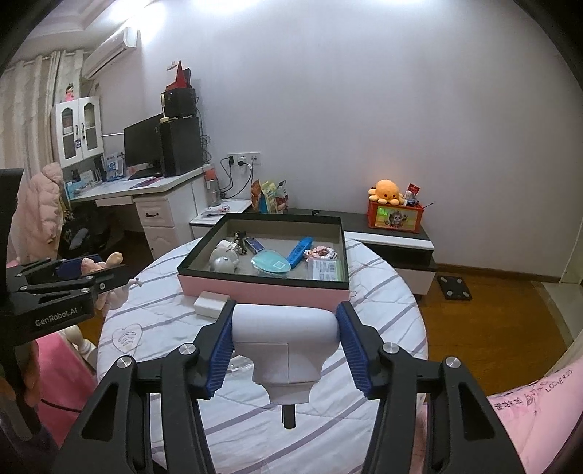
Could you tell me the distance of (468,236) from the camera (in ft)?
4.246

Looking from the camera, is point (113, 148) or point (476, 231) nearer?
point (476, 231)

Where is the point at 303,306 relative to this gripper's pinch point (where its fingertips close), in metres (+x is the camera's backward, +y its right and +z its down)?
(-0.205, 0.024, 0.048)

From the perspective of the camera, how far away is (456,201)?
1.204m

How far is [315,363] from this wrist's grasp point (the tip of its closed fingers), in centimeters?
4.0

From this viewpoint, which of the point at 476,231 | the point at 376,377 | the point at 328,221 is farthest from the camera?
the point at 476,231

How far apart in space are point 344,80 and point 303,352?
144.6cm

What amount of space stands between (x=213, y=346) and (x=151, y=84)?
2120mm

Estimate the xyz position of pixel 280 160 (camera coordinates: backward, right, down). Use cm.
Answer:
(-138.9, -4.6, -58.1)

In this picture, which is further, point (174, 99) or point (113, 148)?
point (113, 148)

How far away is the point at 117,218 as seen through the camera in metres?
2.082

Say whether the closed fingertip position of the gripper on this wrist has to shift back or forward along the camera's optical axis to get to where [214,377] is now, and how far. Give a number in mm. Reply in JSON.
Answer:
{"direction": "back", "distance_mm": 60}

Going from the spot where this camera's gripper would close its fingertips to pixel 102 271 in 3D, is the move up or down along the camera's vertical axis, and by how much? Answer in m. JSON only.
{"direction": "up", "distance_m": 0.020}

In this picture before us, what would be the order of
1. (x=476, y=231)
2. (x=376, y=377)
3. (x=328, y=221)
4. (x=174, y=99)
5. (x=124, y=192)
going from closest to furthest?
(x=376, y=377), (x=328, y=221), (x=174, y=99), (x=124, y=192), (x=476, y=231)

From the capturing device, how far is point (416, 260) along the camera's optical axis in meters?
1.132

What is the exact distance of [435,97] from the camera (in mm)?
910

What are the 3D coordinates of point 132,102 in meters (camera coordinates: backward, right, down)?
(-1.322, -1.394, -1.329)

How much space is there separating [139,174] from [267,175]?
108.4 centimetres

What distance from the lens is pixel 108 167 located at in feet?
5.491

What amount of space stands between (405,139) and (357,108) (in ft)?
1.152

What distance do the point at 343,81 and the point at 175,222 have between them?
1309mm

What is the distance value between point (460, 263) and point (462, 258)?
1.84 inches

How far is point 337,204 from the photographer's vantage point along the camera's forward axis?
1451 millimetres

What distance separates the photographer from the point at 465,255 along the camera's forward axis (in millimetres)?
1369

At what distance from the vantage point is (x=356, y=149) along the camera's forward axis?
1240 mm

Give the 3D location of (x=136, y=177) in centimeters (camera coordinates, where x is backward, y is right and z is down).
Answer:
(-140.8, -118.1, -56.7)
